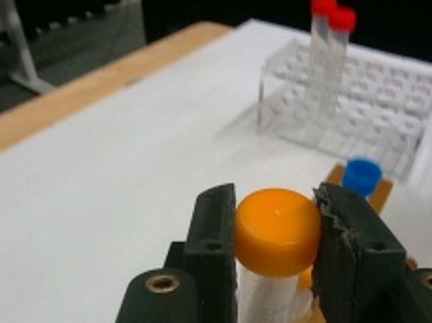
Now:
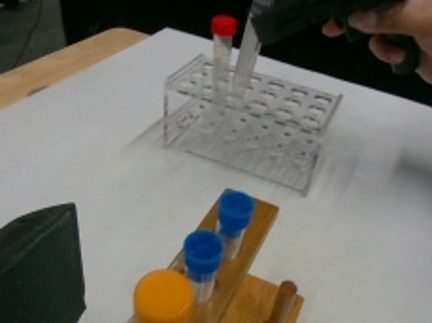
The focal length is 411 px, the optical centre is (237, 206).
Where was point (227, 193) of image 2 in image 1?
[351, 159]
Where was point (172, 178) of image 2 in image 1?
[266, 162]
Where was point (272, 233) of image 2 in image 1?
hidden
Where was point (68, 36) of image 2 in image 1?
[148, 40]
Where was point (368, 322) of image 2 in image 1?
out of view
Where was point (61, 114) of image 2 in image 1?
[157, 102]
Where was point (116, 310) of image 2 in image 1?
hidden
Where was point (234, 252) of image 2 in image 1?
hidden
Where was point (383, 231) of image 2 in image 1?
out of view
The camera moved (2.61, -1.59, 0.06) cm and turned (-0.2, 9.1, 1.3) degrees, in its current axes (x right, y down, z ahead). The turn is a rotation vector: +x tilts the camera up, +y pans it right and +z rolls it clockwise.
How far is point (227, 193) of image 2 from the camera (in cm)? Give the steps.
Same point in image 1: (351, 159)
Lens distortion: small
With the camera's turn undone = (351, 159) rotated by (0.2, -9.1, -1.3) degrees = (282, 157)
Disparity in x = 282 − 227 = 55 px
Pixels from centre = 282 − 237 = 45 px
Depth = (focal length × move right − pixels from centre × move ahead) ÷ disparity = (411 × 2.61 − 45 × 0.06) ÷ 55 = (1072.71 − 2.7) ÷ 55 = 1070.01 ÷ 55 = 19.5 cm
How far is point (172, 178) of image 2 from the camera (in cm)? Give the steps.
Same point in image 1: (266, 162)
Lens distortion: small
With the camera's turn undone = (266, 162) rotated by (0.2, -9.1, -1.3) degrees = (200, 161)
Disparity in x = 200 − 172 = 28 px
Pixels from centre = 200 − 237 = -37 px
Depth = (focal length × move right − pixels from centre × move ahead) ÷ disparity = (411 × 2.61 − (-37) × 0.06) ÷ 28 = (1072.71 − (-2.22)) ÷ 28 = 1074.93 ÷ 28 = 38.4 cm
